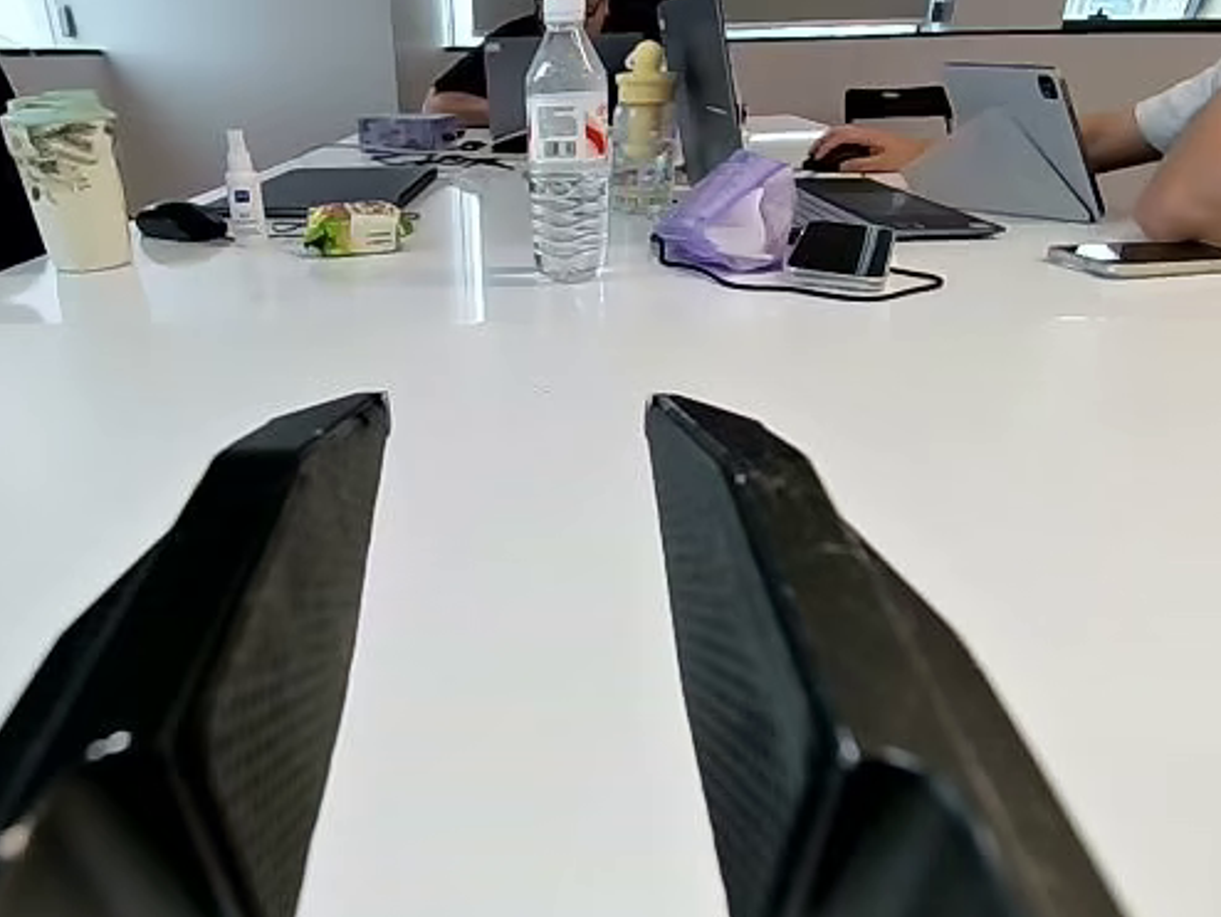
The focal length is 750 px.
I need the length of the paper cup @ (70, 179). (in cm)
15.5
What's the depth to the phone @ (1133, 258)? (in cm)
60.6
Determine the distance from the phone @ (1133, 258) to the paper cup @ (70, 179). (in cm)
87.3
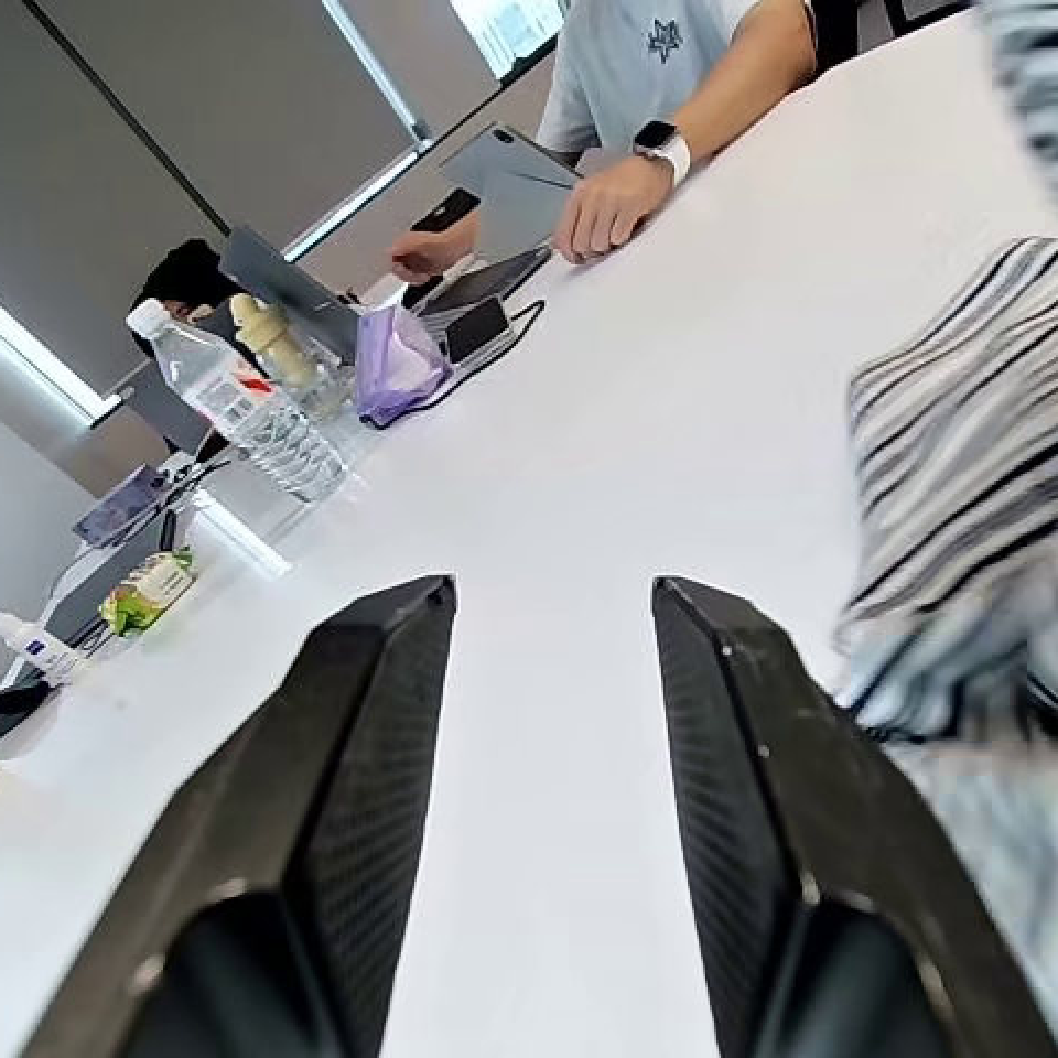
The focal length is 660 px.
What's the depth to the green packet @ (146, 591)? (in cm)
69.8
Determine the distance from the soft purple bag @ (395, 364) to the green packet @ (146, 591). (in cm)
35.3
